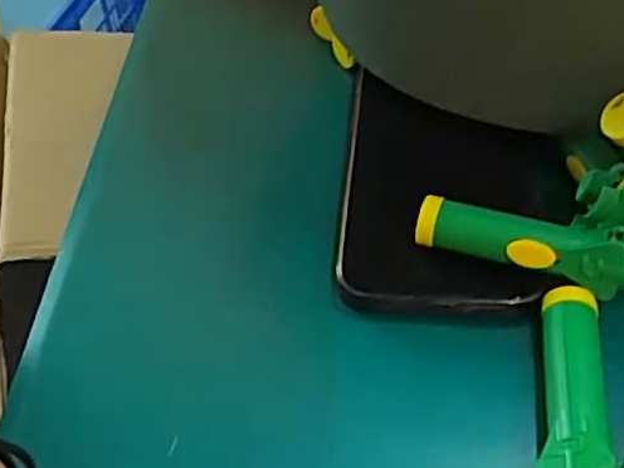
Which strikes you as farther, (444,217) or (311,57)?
(311,57)

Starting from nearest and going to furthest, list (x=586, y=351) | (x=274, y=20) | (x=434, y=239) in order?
1. (x=586, y=351)
2. (x=434, y=239)
3. (x=274, y=20)

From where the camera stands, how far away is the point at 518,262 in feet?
0.96

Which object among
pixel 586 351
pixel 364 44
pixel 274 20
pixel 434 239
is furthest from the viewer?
pixel 274 20

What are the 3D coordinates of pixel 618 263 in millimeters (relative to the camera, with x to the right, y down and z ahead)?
(107, 10, 282)

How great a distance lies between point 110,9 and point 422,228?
1.27 metres

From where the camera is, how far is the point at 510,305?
298 millimetres

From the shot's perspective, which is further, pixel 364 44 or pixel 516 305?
pixel 364 44

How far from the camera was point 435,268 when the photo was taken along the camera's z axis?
312 millimetres

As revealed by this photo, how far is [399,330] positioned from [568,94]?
33.2cm

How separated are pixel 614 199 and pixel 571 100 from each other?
55 mm

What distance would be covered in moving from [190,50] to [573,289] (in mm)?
341

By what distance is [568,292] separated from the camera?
0.951ft

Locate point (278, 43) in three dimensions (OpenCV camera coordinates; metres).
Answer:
(-0.022, -0.127, 0.536)

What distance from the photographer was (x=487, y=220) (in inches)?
11.87

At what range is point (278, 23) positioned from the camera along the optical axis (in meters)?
0.52

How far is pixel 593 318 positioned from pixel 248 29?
0.32 meters

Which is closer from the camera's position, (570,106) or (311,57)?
(570,106)

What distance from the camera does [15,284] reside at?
0.65 meters

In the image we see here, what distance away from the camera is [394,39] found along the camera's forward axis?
0.37 metres

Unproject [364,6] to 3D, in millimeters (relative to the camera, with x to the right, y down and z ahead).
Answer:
(23, -102, 361)

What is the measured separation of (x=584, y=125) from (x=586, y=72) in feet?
0.10

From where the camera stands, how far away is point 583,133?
0.34m
